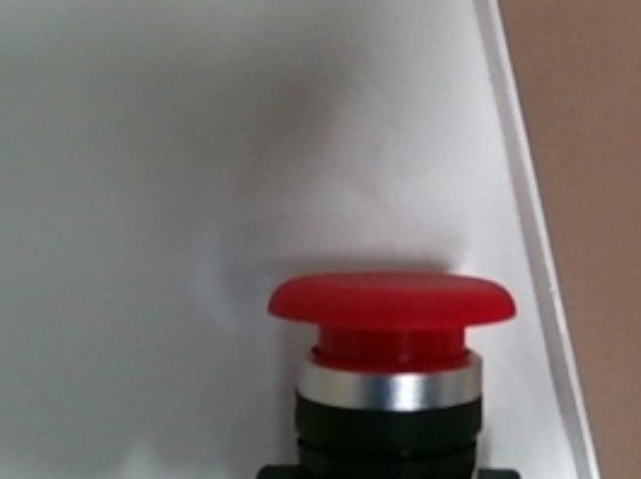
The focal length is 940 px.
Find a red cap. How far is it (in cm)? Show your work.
Position in the image: (388, 322)
Edge pixels: (291, 321), (501, 321)
Apparent size = 501 - 291 = 210 px
Actual size ~ 3.2 cm
Depth = focal length * actual size / apparent size = 940 * 3.2 / 210 = 14.3 cm
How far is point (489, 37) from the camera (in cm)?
18.4
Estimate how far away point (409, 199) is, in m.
0.18
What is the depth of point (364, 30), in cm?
18.0
